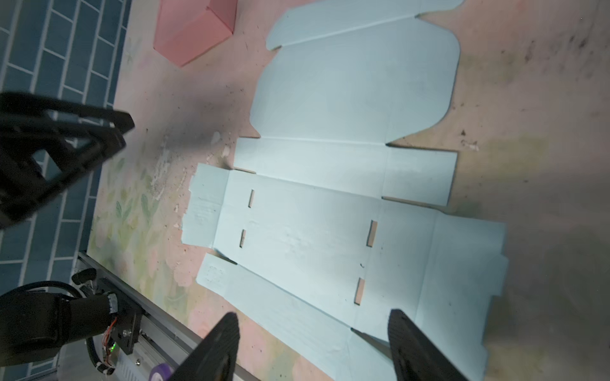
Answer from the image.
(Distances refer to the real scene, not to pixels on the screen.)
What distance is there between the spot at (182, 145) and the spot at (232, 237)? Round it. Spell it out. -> nineteen centimetres
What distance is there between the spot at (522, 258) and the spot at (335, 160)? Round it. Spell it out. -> fourteen centimetres
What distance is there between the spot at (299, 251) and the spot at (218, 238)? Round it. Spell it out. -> thirteen centimetres
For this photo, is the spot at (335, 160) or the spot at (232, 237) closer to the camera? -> the spot at (335, 160)
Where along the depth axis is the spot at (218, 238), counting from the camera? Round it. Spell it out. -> twenty-eight centimetres
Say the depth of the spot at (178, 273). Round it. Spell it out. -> thirty-two centimetres
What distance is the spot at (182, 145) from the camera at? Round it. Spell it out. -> thirty-five centimetres
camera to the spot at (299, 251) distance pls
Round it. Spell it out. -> twenty-one centimetres
